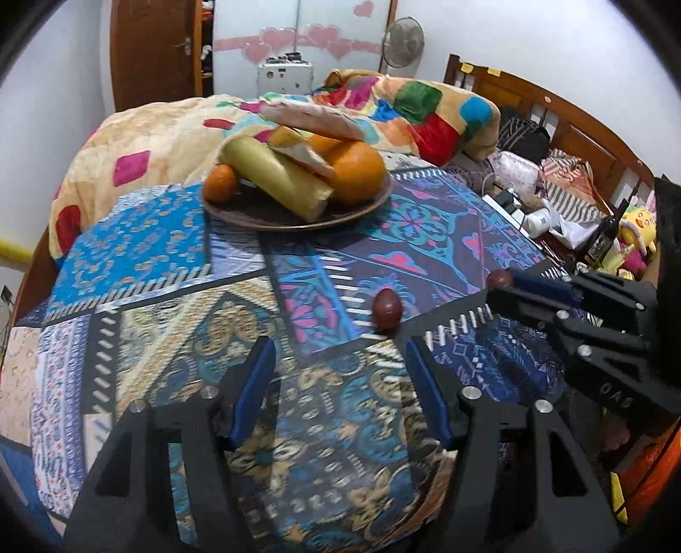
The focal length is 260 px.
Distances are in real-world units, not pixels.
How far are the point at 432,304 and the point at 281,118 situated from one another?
18.1cm

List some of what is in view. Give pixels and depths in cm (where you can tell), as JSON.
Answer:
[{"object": "yellow-green fruit", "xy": [272, 176], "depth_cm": 18.4}, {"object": "patterned cloth", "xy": [170, 264], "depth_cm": 17.7}, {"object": "bottle", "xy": [604, 238]}, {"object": "bright blanket", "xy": [425, 111], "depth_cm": 59.3}, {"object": "brown plate", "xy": [264, 219]}, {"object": "dark red date", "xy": [500, 279], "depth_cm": 14.0}]

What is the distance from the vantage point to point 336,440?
10.5cm

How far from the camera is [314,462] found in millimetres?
97

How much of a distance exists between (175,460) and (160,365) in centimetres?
5.8

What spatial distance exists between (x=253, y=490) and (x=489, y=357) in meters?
0.151

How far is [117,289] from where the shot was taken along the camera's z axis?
0.153 m

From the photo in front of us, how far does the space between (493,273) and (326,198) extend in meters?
0.126

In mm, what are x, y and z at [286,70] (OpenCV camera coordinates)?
(-339, -1261, 1233)

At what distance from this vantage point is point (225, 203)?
0.216 m

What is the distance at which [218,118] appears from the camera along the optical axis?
0.525 meters

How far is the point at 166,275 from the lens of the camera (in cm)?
16.9

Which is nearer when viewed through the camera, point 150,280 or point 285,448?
point 285,448

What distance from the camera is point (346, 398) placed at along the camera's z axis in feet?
0.398

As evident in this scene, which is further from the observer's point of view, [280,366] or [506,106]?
[506,106]

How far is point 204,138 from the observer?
429 millimetres

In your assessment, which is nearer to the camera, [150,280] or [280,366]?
[280,366]

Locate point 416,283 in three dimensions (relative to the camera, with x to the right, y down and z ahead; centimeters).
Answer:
(5.3, 0.7, 18.0)
